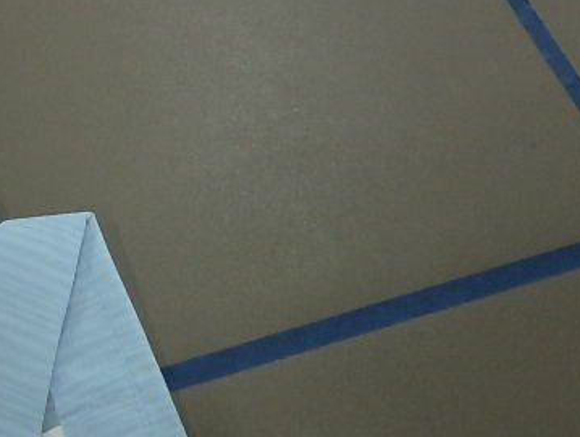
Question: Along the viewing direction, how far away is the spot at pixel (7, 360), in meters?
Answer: roughly 0.278 m

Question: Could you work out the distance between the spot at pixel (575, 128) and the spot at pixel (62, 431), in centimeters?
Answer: roughly 25.3 cm

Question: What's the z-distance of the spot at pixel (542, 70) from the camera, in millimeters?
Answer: roughly 363 mm

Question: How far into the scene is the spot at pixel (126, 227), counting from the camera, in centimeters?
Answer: roughly 31.2 cm

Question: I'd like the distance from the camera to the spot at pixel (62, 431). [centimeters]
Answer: roughly 27.1 cm

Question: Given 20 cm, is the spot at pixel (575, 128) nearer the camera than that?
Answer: no

